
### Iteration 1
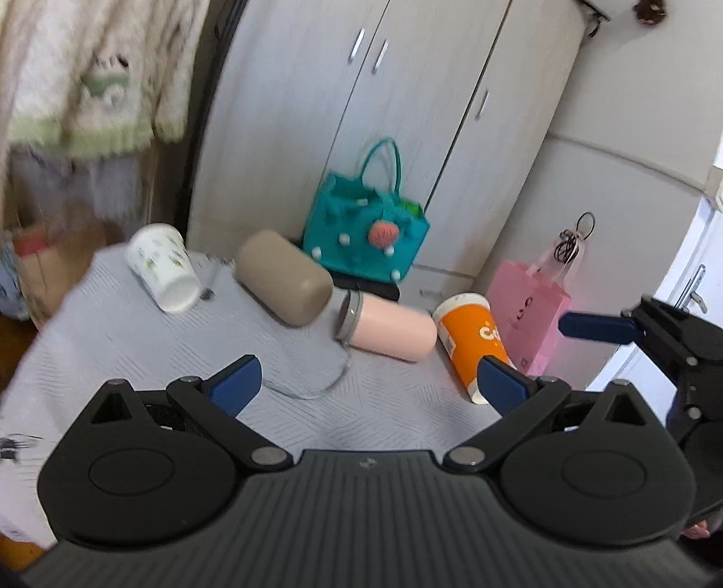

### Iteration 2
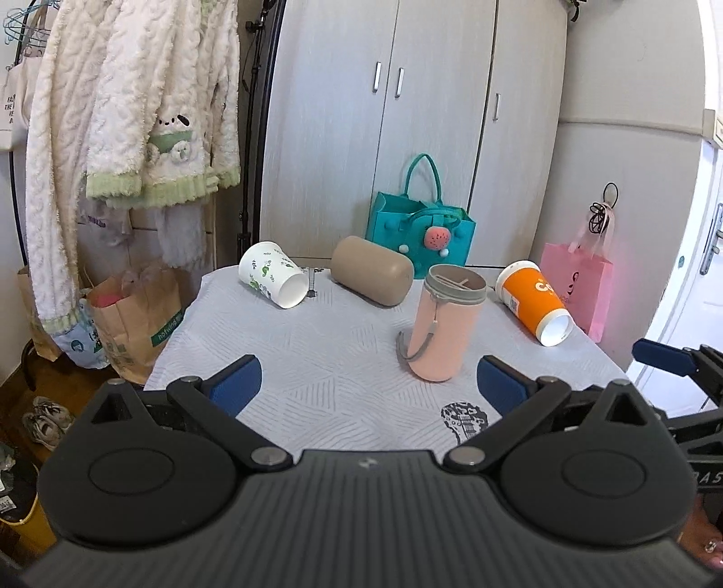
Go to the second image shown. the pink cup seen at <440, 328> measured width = 6 cm
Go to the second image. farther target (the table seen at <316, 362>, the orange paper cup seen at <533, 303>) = the orange paper cup
